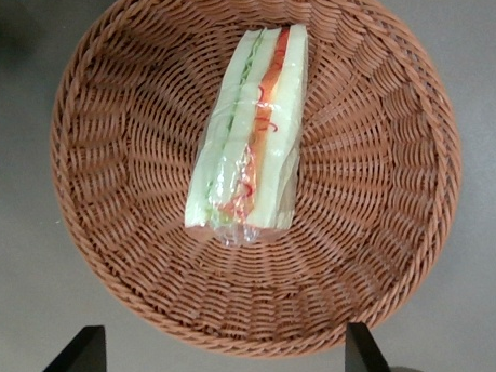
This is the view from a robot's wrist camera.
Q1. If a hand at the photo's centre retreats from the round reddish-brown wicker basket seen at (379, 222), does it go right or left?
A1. Left

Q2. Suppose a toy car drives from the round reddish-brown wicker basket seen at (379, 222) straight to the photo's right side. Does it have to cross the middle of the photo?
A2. No

